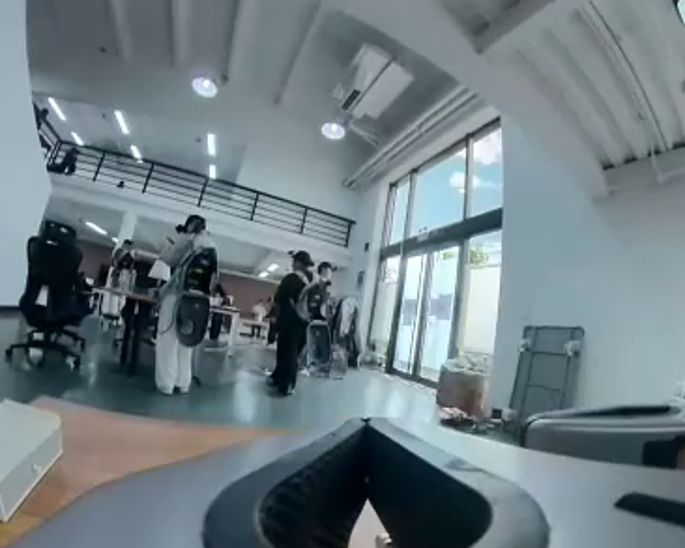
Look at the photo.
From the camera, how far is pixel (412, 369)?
4.73 m
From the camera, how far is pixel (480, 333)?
3.71 m
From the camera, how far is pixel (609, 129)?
1.63 m
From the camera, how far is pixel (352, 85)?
4.74 m
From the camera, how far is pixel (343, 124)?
6.08 m
